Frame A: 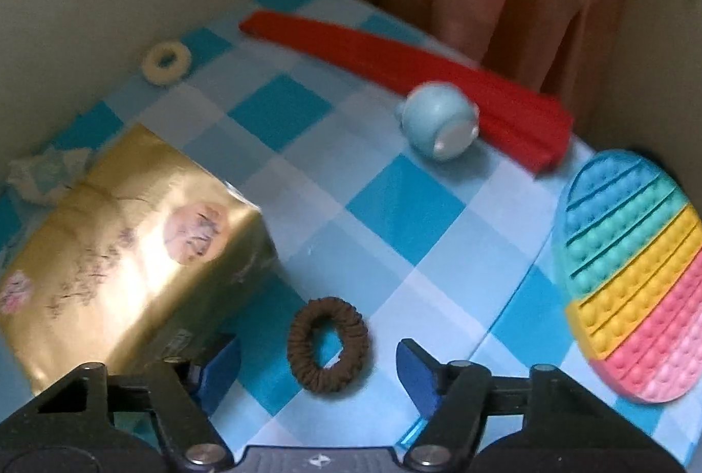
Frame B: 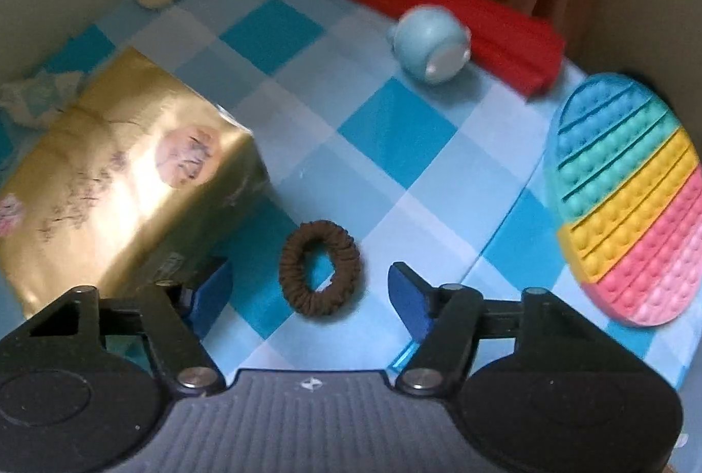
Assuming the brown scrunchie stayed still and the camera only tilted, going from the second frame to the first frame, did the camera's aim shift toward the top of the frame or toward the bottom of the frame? Toward the top of the frame.
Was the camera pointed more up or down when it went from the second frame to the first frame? Up.
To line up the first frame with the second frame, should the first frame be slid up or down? Up.
